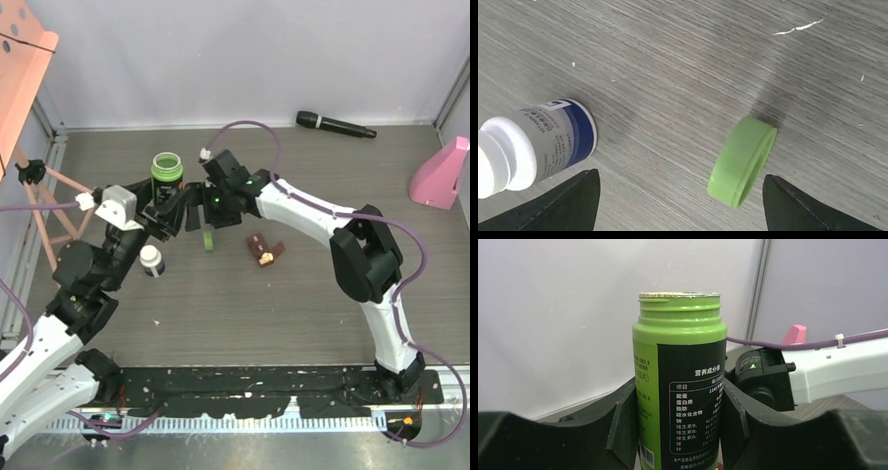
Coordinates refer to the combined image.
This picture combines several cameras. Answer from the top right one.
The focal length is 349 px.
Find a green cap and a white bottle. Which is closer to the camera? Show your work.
Green cap: at (742, 162), depth ≈ 17.0 cm
White bottle: at (523, 150), depth ≈ 21.1 cm
Comparison: 17.0 < 21.1
Answer: green cap
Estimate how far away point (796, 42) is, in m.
0.186
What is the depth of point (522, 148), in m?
0.211
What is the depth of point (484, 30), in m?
0.287
